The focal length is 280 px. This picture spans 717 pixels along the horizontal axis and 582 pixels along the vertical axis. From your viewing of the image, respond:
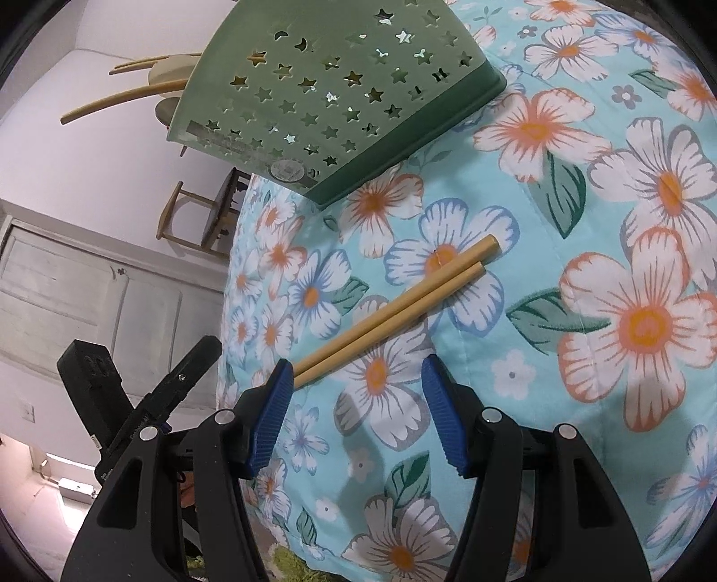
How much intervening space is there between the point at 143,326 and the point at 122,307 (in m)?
0.189

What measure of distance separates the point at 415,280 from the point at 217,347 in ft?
0.474

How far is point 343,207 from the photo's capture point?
0.607 feet

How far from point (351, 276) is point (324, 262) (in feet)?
0.109

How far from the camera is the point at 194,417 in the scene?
54.26 inches

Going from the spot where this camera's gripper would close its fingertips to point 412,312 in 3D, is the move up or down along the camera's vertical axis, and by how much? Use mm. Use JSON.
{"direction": "up", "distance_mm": 29}

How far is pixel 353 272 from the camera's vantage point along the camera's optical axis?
0.533ft

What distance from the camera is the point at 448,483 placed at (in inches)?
3.48

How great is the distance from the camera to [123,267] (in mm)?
1281

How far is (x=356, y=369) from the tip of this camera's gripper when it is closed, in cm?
1.4

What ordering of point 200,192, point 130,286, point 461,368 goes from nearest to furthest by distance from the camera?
point 461,368, point 130,286, point 200,192

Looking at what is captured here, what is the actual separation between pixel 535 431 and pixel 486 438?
0.020 meters

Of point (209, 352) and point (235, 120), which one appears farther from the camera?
point (209, 352)

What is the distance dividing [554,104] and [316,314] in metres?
0.189

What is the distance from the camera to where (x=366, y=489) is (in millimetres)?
115

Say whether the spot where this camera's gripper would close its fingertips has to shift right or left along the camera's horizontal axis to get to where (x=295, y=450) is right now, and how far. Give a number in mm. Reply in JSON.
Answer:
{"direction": "left", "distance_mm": 41}

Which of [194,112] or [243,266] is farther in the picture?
[243,266]

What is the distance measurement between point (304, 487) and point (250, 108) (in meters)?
0.237

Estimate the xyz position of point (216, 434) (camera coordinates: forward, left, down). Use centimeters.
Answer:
(6.6, 4.1, 4.1)

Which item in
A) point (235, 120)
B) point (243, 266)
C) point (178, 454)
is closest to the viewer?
point (178, 454)

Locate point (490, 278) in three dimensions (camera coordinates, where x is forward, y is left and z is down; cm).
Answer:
(10.2, -5.4, -0.7)

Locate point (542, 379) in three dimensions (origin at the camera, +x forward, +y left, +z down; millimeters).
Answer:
(76, -65, 29)

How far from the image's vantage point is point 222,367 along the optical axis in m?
0.316

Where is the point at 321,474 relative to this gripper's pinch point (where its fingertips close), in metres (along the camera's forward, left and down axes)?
(0.012, 0.021, 0.071)

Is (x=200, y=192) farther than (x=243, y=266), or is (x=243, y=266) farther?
(x=200, y=192)

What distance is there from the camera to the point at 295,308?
0.654 feet

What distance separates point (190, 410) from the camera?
4.531ft
